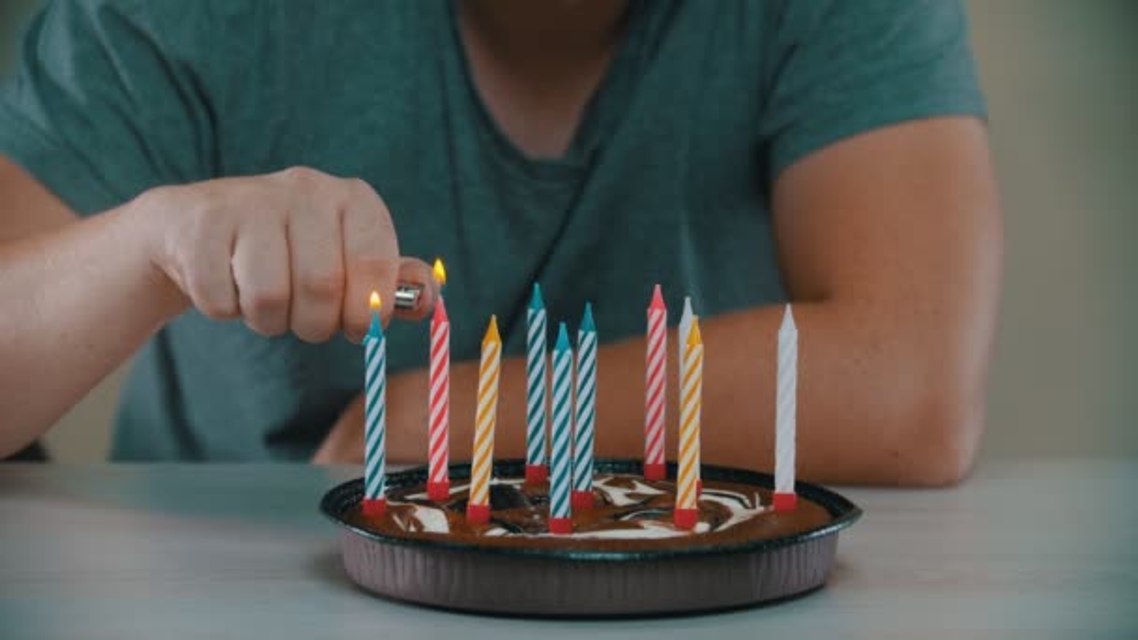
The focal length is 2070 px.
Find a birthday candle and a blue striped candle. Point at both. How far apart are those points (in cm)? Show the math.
Birthday candle: at (438, 395), depth: about 79.4 cm
Blue striped candle: at (375, 412), depth: about 78.1 cm
Difference across the image: about 2.4 cm
Depth difference = 79.4 - 78.1 = 1.3 cm
Distance = sqrt(difference across the image^2 + depth difference^2) = sqrt(2.4^2 + 1.3^2) = 2.7 cm
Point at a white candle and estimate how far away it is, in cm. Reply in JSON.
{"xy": [787, 414], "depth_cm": 78.2}
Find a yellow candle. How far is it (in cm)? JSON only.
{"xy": [689, 429], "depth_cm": 76.9}
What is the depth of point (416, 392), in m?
1.036
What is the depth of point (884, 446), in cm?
98.1
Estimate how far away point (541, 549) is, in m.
0.706
